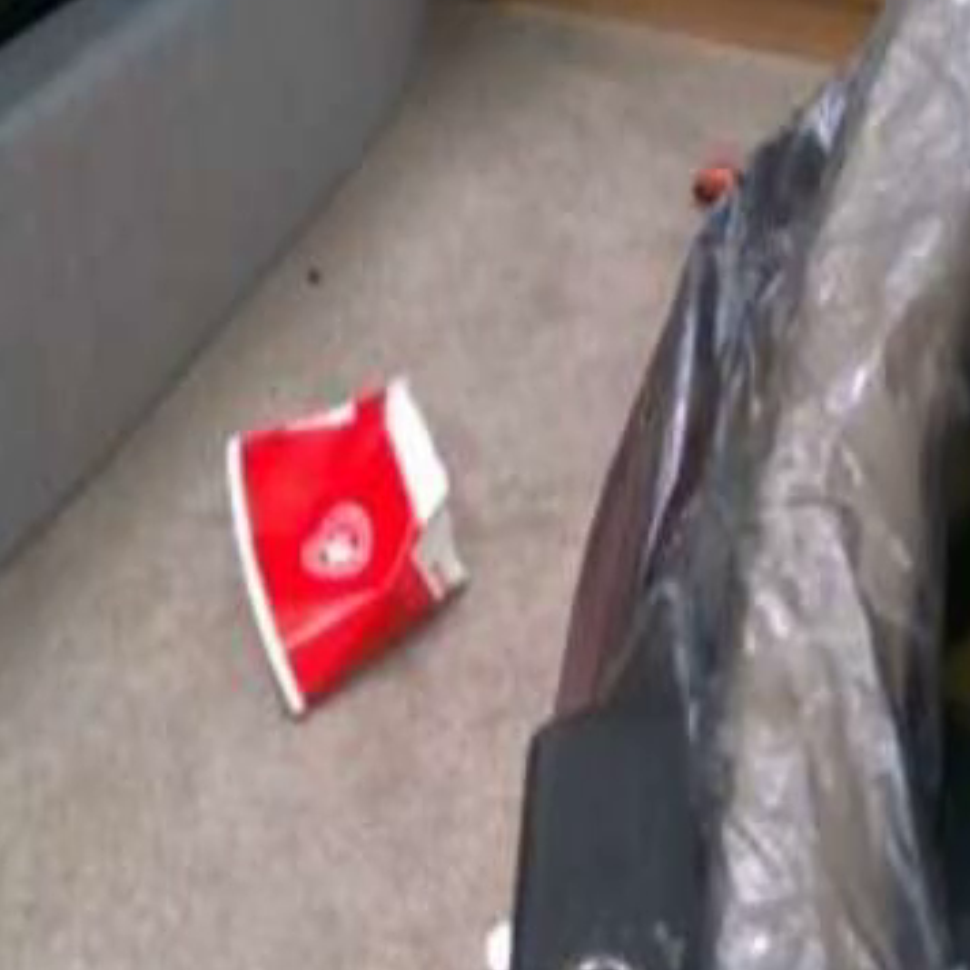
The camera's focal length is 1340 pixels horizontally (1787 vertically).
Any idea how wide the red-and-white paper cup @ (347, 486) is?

roughly 10.1cm

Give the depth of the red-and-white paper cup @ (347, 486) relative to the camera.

roughly 68.8cm

